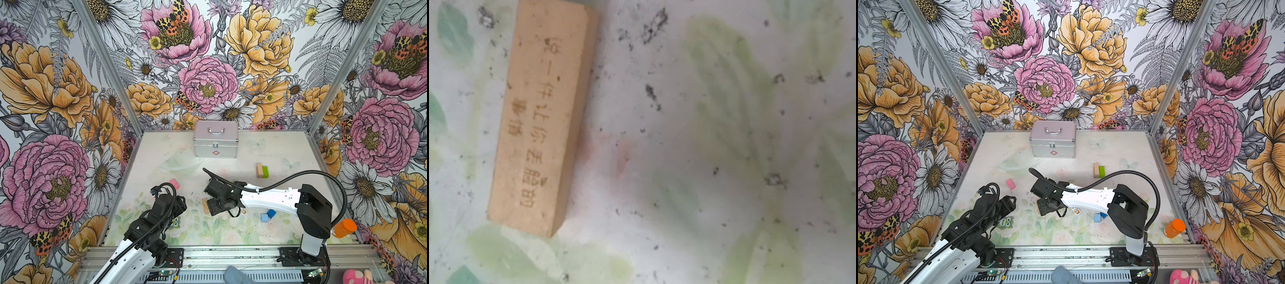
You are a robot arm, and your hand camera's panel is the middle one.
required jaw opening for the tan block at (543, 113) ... 3 cm.
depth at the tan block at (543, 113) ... 13 cm.
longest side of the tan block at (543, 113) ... 7 cm.
